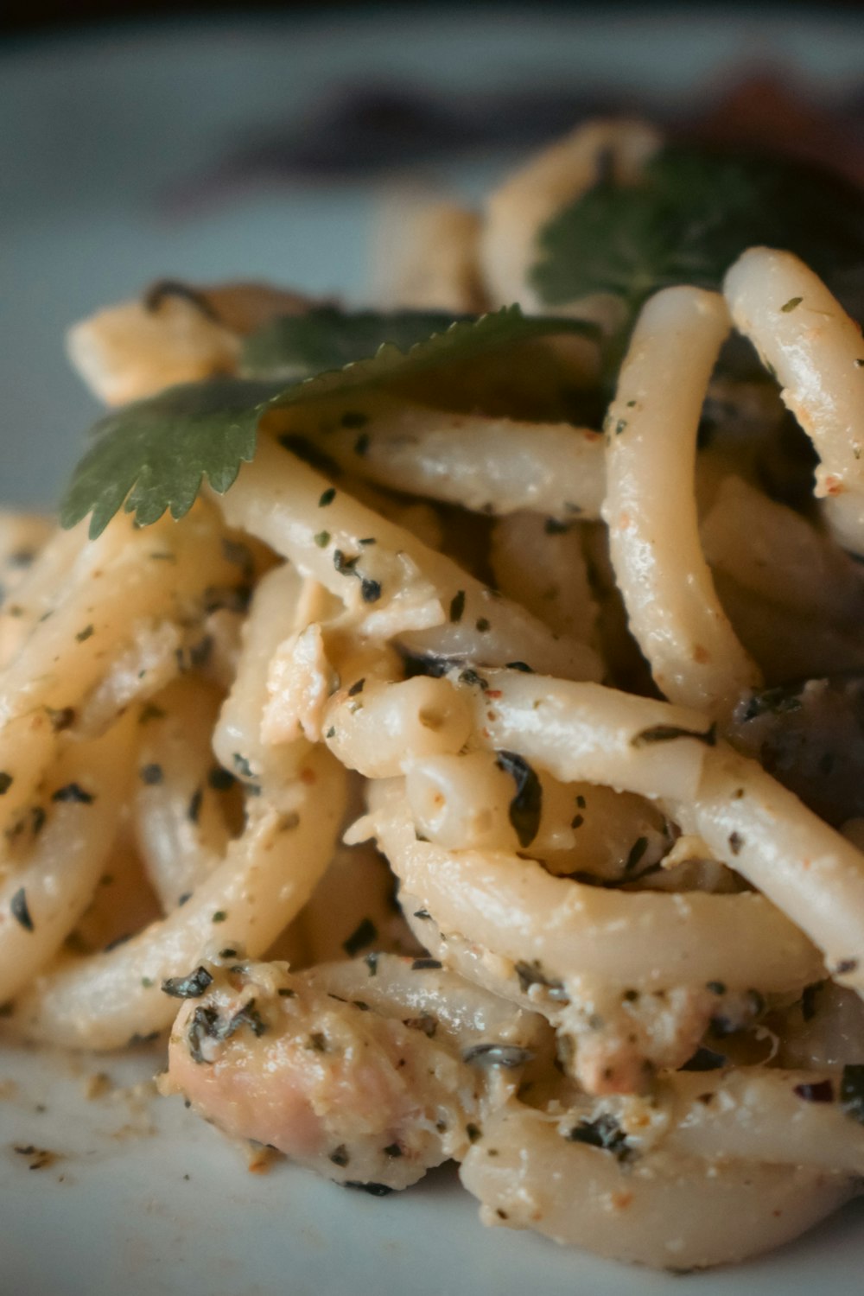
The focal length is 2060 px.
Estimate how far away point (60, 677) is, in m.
0.129
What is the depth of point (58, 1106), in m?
0.127
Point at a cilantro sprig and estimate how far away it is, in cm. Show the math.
Location: (235, 407)
Endpoints: (64, 497), (592, 326)
Size in the image = √((592 - 64)² + (497 - 326)²) = 555 px
True size ≈ 3.5 cm
Distance from the camera = focal length × true size / size in the image = 2060 × 3.5 / 555 = 13.0 cm
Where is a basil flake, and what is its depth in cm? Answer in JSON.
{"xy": [524, 796], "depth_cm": 11.7}
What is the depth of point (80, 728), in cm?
13.0
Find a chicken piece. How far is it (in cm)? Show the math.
Location: (350, 1060)
Endpoints: (171, 1049), (548, 1060)
Size in the image = √((548 - 171)² + (1060 - 1049)²) = 377 px
True size ≈ 2.1 cm
Distance from the camera = focal length × true size / size in the image = 2060 × 2.1 / 377 = 11.5 cm
